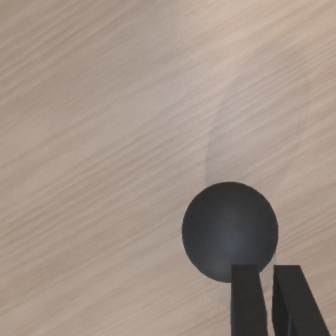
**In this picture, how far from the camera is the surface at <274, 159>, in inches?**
Roughly 7.4 inches

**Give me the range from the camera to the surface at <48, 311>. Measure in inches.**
Roughly 9.9 inches

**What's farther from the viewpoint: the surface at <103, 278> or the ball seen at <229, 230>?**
The surface at <103, 278>

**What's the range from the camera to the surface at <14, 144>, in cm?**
Roughly 21.9 centimetres

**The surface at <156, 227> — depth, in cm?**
Roughly 21.7 centimetres

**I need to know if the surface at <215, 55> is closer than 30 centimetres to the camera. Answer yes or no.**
Yes

